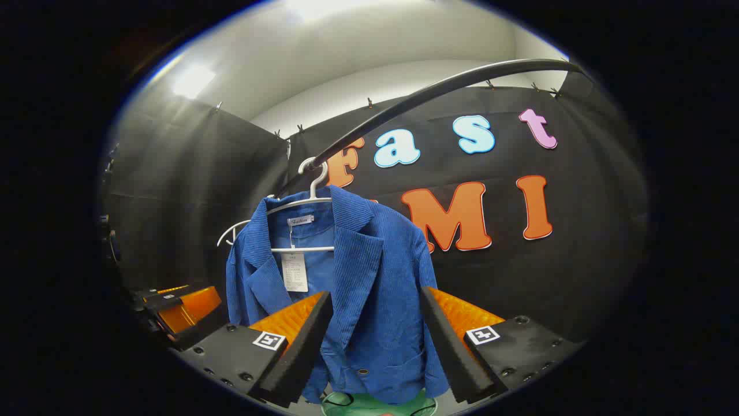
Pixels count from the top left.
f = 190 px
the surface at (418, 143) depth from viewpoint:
846 millimetres
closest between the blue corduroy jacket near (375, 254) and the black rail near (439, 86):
the black rail
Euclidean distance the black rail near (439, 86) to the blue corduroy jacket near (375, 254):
279 millimetres
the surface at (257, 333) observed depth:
64 millimetres
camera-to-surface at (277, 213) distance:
347 millimetres
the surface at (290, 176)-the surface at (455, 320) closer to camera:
the surface at (455, 320)
